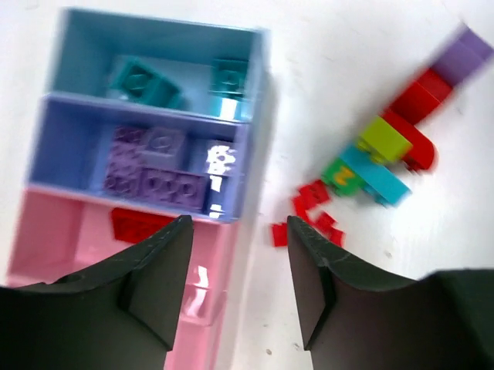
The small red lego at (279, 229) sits 0.134 metres from the gripper's fingertips.
